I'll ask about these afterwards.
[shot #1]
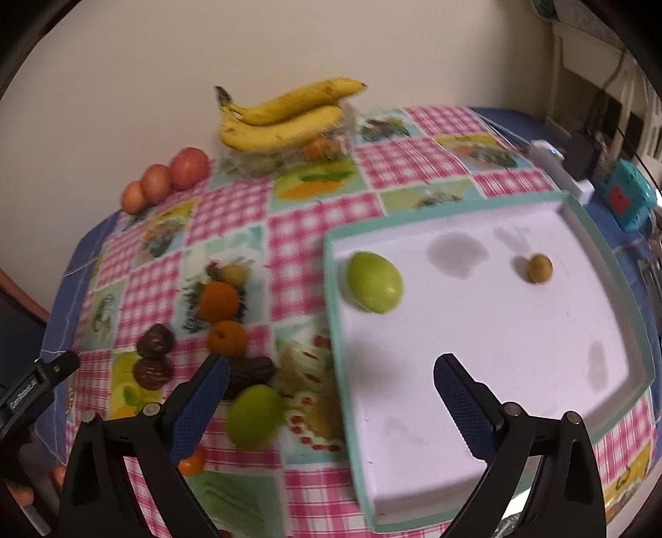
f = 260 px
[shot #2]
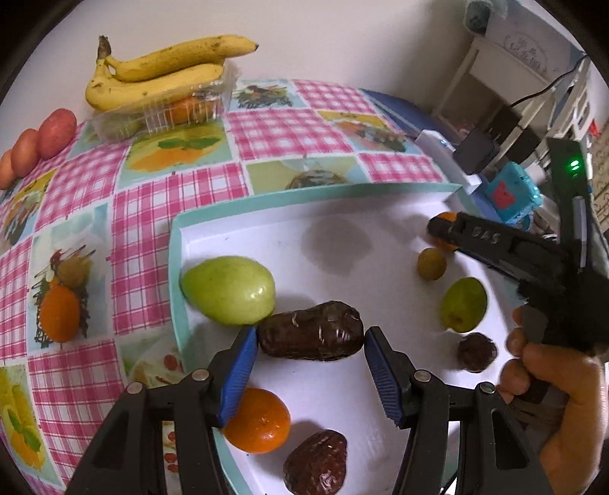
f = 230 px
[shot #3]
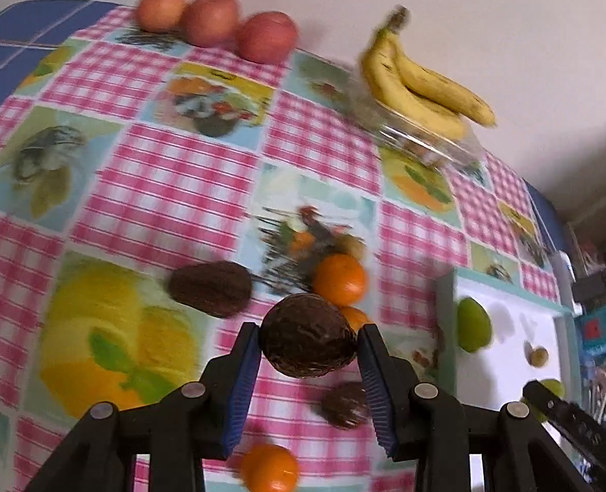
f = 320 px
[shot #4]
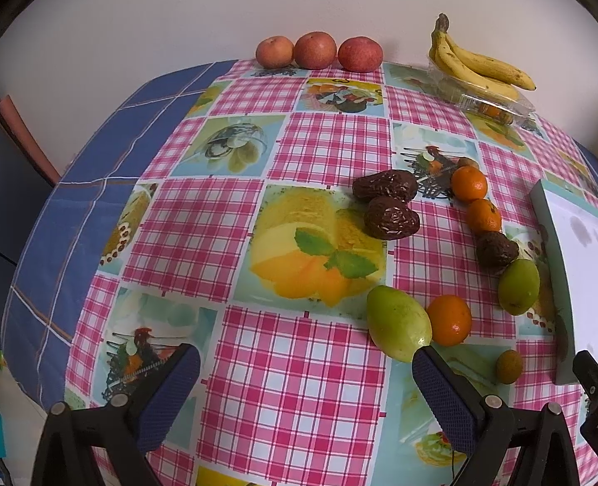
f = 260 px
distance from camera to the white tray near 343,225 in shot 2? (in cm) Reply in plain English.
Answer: Somewhere near 18.8 cm.
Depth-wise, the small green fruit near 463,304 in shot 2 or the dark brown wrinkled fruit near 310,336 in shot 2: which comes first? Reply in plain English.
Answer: The dark brown wrinkled fruit, it seems.
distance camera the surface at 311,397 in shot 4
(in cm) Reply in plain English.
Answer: About 15.0 cm.
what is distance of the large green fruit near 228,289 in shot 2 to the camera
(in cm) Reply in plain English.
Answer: About 11.2 cm.
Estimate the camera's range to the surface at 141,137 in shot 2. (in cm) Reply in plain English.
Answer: 18.9 cm or so.
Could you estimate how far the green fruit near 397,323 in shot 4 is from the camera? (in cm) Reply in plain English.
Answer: I'd say 13.9 cm.
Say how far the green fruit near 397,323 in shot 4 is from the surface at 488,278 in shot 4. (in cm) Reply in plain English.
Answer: Roughly 11.8 cm.
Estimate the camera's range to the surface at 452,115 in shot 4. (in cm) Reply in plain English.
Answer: 29.4 cm.
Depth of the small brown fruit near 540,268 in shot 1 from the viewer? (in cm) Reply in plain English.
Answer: Close to 16.2 cm.
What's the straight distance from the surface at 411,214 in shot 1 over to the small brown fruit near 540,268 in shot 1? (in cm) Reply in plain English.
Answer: Around 12.9 cm.
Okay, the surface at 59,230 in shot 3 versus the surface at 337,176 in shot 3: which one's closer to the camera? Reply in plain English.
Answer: Looks like the surface at 59,230 in shot 3.
